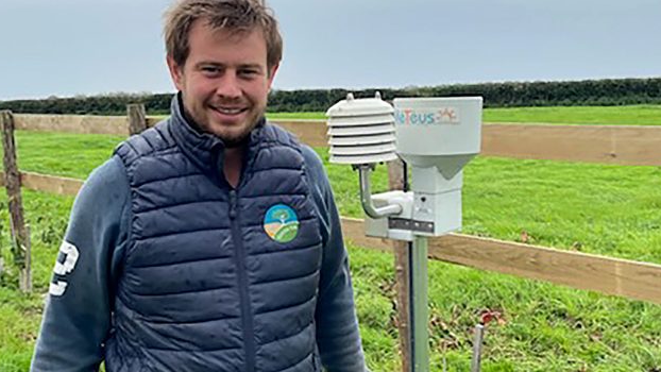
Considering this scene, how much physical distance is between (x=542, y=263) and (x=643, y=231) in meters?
3.42

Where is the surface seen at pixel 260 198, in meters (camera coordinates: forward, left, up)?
(1.41, 0.13, -0.02)

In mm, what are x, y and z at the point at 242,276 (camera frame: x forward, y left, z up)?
(1366, 156, -161)

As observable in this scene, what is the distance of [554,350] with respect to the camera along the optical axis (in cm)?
347

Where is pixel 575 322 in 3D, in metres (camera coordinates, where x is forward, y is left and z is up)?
(3.80, -1.21, -0.67)

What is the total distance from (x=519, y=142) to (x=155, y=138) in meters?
1.59

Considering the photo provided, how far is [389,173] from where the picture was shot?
2745 mm

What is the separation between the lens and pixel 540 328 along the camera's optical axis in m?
3.69

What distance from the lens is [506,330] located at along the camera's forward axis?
12.2 feet

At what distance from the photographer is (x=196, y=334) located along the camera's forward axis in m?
1.34

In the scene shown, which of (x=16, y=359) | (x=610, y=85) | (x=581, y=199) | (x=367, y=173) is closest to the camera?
(x=367, y=173)

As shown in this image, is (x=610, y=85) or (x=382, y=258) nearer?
(x=382, y=258)

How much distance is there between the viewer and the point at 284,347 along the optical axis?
141 cm

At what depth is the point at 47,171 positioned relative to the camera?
10.1 meters

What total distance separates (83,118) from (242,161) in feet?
13.2

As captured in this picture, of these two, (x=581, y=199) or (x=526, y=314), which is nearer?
(x=526, y=314)

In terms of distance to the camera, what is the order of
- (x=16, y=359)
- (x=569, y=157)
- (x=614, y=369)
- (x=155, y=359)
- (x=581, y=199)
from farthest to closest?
(x=581, y=199), (x=16, y=359), (x=614, y=369), (x=569, y=157), (x=155, y=359)

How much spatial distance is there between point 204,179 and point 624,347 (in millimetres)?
2667

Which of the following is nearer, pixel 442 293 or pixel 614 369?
pixel 614 369

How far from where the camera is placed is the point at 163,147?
1.39 meters

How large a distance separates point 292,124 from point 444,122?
1.91 m

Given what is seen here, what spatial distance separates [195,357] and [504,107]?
22.0m

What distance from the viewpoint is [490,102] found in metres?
23.1
